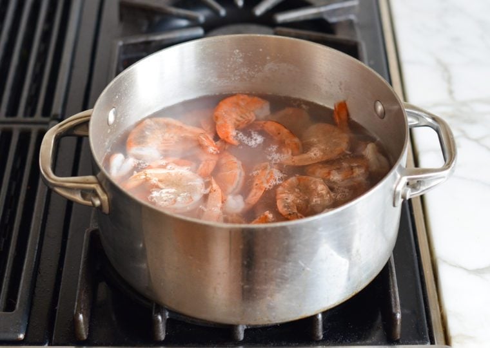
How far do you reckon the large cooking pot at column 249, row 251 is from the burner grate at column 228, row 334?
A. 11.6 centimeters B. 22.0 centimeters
A
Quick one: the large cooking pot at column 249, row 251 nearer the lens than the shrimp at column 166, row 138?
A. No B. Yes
B
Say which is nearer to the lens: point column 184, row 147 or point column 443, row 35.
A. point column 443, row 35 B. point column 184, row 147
B
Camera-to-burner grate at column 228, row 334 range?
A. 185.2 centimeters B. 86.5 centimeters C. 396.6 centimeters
B
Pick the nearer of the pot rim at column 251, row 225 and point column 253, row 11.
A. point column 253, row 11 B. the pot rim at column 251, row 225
B
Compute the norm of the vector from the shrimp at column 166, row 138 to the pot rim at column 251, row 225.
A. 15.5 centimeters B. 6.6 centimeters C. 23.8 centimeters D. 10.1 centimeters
C
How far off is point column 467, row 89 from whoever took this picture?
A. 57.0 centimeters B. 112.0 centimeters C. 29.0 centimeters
B
